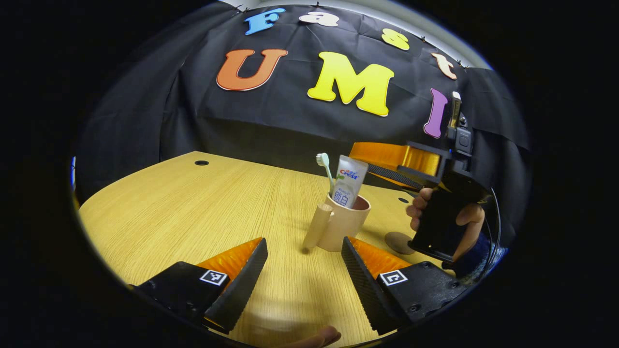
> Against the beige cup near x=346, y=220, is the toothpaste tube near x=351, y=167 down or up in the picture? Answer in JSON.
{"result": "up"}
> Would the toothpaste tube near x=351, y=167 be narrow enough for fingers opened to 0.08 m? Answer in JSON.
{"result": true}
> For the toothbrush near x=321, y=157 to reach the beige cup near x=346, y=220, which vertical direction in the image does it need to move? Answer in JSON.
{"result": "down"}
> With respect to the cylindrical handle near x=323, y=209, what is the relative position of the beige cup near x=346, y=220 along the camera's left/right, up/down and forward/back axes? Measure in m. Count left and down and forward as positive. Answer in JSON.
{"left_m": -0.034, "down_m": 0.022, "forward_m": 0.016}
